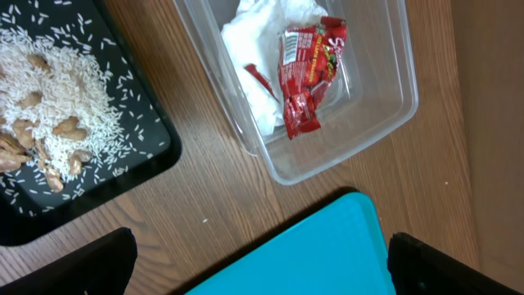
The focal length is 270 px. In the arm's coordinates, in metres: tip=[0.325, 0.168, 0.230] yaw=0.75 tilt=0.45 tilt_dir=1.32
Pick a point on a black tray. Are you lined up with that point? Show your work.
Black tray: at (50, 210)
Going straight down, the gripper lands at: (187, 136)
Offset right in the picture: about -0.143 m
Offset up in the picture: about -0.070 m
Picture right, in the arm's axes = (cos(yaw), sin(yaw)) = (cos(0.75), sin(0.75)) = (0.732, 0.682)
Picture up, in the arm's axes = (-sin(yaw), cos(yaw)) = (-0.682, 0.732)
Move = offset right * picture right + offset up * picture up = -0.143 * (0.732, 0.682) + (-0.070) * (-0.682, 0.732) = (-0.057, -0.149) m
New position = tip + move = (0.325, 0.168) + (-0.057, -0.149) = (0.268, 0.019) m
Distance to move = sqrt((-0.057)^2 + (-0.149)^2) = 0.160 m
Lined up (within 0.02 m)? 0.160 >= 0.02, so no
